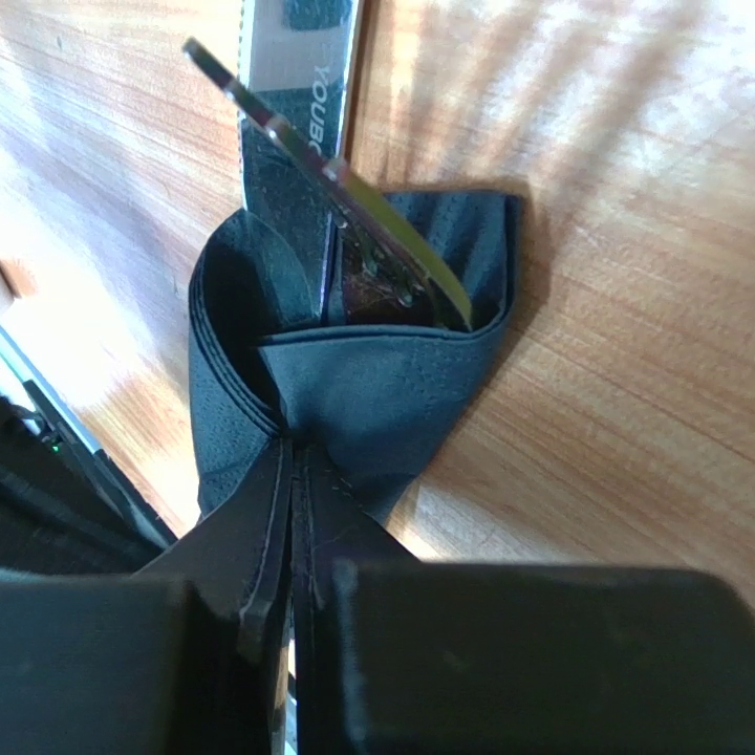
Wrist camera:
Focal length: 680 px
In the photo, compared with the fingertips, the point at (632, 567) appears lower.
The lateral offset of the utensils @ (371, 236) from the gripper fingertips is 0.4 inches right.
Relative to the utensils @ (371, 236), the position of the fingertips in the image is lower.
